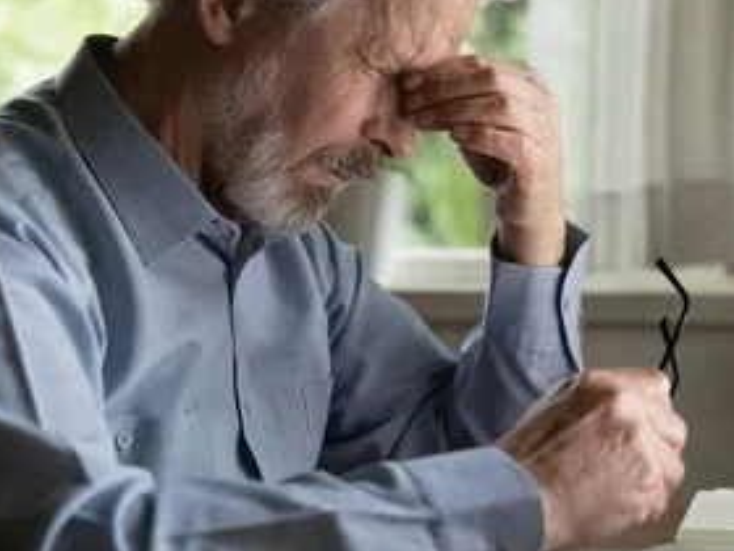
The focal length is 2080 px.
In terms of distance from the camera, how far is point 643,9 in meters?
2.60

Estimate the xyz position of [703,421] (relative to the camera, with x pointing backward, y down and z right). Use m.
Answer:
(-2.68, 0.19, 0.43)

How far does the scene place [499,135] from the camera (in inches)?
68.7

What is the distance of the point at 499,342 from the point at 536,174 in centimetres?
15

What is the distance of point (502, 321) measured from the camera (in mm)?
1823

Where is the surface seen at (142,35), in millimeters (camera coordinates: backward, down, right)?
(-1657, -191, -179)

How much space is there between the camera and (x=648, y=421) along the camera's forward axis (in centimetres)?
128

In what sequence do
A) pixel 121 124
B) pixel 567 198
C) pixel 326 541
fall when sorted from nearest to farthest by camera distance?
pixel 326 541, pixel 121 124, pixel 567 198

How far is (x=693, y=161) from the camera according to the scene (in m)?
2.58

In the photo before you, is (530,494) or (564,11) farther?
(564,11)

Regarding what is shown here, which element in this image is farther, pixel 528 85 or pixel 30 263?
pixel 528 85

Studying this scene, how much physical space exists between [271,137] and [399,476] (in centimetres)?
49

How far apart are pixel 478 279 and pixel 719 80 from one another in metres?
0.48

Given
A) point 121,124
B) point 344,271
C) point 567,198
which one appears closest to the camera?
point 121,124

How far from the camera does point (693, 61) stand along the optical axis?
259 centimetres

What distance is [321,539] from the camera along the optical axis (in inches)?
44.2

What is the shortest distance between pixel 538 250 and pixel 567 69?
833 millimetres

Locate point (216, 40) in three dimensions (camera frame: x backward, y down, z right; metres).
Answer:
(-1.60, -0.18, -0.12)

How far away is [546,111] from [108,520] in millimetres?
793

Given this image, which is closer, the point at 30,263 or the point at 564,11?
the point at 30,263

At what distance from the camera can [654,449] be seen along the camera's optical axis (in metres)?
1.26

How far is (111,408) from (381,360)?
16.7 inches

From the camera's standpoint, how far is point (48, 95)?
1.59 metres
